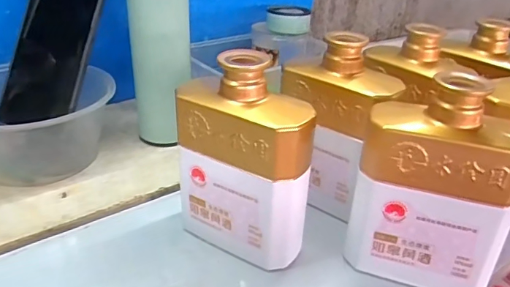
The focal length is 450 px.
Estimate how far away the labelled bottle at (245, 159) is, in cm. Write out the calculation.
Opposite edges: (250, 48), (250, 263)
Physical size ≈ 16.9 cm
Apparent size = 263 - 48 = 215 px
Depth = focal length × physical size / apparent size = 450 × 16.9 / 215 = 35.4 cm
